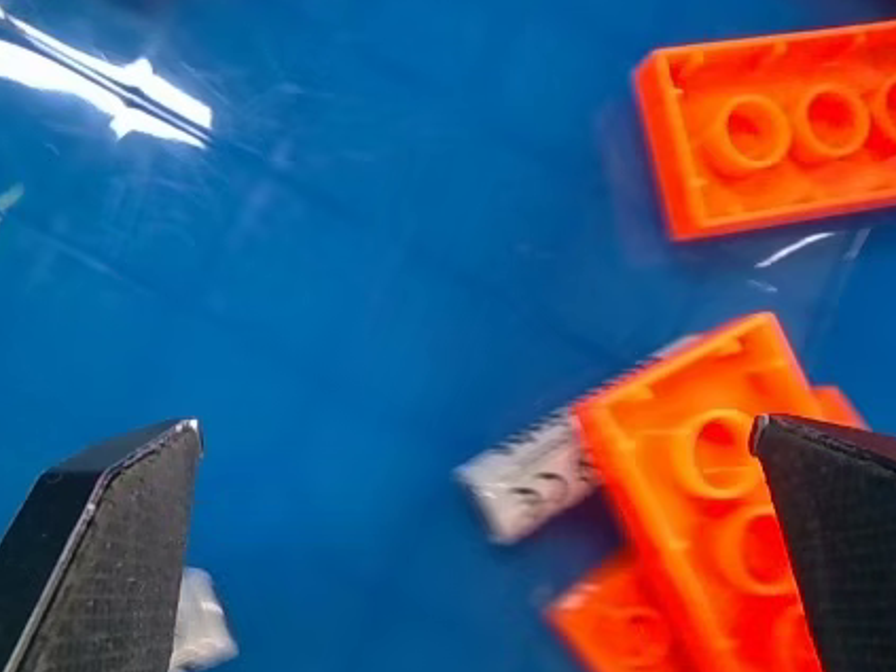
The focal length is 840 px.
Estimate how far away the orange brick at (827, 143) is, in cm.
14.2
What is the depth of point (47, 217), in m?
0.14
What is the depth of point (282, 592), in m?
0.13
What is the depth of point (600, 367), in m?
0.14
